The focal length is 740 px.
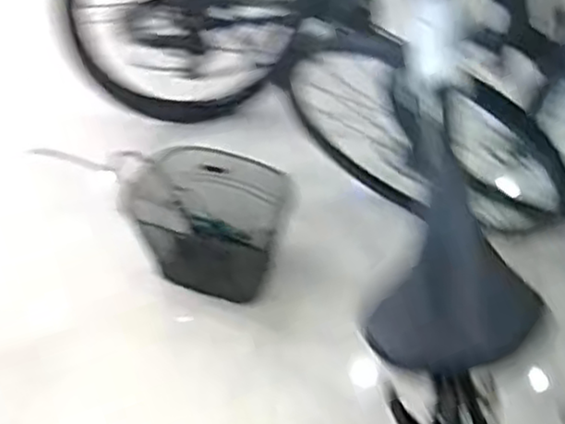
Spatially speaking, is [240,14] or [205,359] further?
[240,14]

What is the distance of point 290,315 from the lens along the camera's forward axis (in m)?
1.680

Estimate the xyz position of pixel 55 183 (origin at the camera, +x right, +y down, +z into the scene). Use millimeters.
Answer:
(-611, -77, 2047)

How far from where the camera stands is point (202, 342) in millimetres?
1676

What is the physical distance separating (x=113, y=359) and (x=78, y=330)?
4.18 inches

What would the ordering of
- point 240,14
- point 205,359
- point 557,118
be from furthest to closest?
point 240,14 > point 205,359 > point 557,118

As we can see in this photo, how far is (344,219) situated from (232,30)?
0.683 meters

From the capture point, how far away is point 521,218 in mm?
1686

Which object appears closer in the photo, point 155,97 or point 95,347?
point 95,347

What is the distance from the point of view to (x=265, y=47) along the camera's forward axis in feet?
6.859

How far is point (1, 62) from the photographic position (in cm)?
251.9

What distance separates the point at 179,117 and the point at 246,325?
82.2cm

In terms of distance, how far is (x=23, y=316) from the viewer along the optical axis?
168.7 cm

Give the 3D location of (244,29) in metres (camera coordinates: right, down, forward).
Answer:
(-0.104, -0.506, 2.067)

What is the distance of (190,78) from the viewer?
2168 millimetres

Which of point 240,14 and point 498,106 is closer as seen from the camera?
point 498,106

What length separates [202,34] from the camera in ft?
6.893

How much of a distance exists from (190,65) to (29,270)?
0.740 metres

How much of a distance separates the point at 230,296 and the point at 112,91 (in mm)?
897

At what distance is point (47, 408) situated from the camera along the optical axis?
1575 mm

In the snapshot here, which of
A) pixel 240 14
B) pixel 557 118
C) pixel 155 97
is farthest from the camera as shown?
pixel 155 97

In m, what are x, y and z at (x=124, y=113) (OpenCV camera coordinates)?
(-0.485, -0.304, 2.320)

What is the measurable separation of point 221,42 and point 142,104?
34.5 cm
